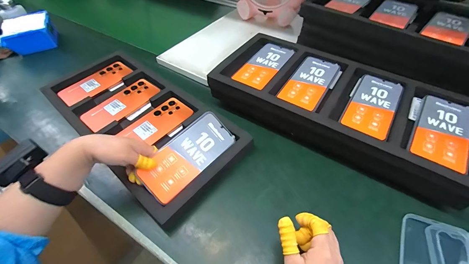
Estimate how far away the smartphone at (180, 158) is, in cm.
41.7
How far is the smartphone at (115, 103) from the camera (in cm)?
55.2
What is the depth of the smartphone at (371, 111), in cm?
44.6
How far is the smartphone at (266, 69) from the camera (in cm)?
53.2
